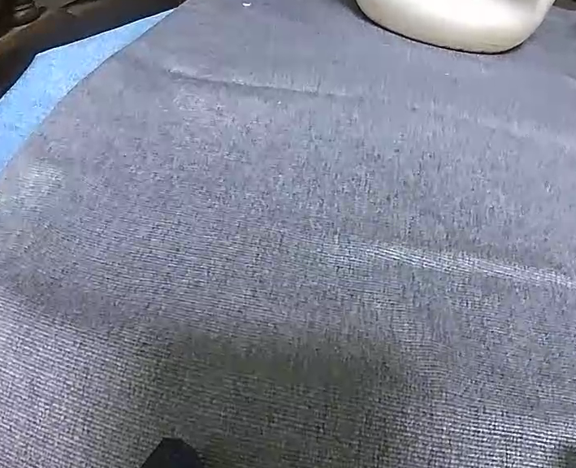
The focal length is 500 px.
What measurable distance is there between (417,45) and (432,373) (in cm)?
26.1

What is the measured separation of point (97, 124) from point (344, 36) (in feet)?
0.586

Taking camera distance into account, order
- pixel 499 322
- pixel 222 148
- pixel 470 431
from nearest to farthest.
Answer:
pixel 470 431, pixel 499 322, pixel 222 148

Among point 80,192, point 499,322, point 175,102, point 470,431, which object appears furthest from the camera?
point 175,102

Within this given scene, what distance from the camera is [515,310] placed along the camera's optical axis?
6.01 inches

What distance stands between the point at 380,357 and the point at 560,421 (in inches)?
2.26

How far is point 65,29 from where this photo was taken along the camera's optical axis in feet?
0.963

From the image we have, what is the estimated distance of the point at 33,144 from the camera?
0.206m

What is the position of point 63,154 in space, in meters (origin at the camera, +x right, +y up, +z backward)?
(-0.099, 0.036, -0.201)

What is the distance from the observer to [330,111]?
0.781 ft

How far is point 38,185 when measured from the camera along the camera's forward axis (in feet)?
0.615

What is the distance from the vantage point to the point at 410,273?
0.163 meters

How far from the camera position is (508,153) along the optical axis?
0.747 feet

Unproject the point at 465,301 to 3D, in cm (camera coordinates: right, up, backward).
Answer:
(5.8, -2.2, -15.5)

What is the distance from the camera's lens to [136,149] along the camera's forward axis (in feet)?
0.677

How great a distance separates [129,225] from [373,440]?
0.363 ft

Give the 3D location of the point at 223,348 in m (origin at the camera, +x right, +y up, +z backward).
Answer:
(-0.019, -0.031, -0.138)

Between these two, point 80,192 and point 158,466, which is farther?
point 80,192

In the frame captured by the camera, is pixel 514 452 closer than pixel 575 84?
Yes

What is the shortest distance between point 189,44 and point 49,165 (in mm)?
130

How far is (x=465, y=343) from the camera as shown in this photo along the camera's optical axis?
0.467 ft

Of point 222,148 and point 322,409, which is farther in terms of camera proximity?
point 222,148

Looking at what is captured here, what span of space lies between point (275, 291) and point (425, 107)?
0.150m
